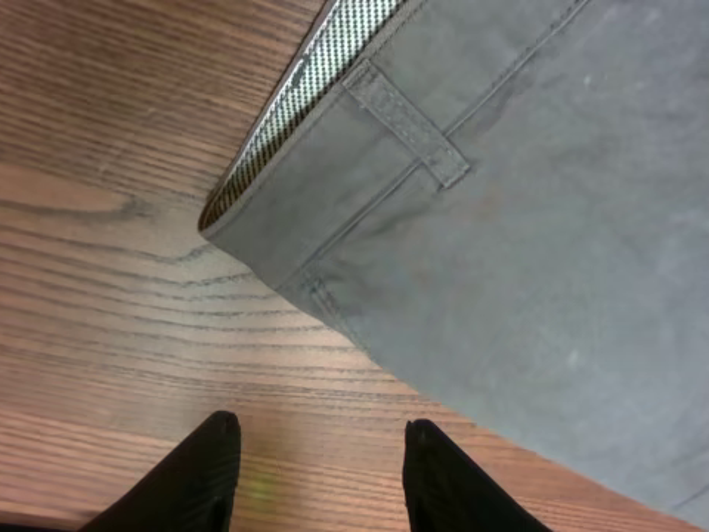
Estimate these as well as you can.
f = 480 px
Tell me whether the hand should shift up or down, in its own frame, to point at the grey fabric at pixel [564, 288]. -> down
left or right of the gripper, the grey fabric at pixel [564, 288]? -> right
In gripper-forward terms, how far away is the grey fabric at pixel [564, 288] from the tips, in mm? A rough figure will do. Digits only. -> 106
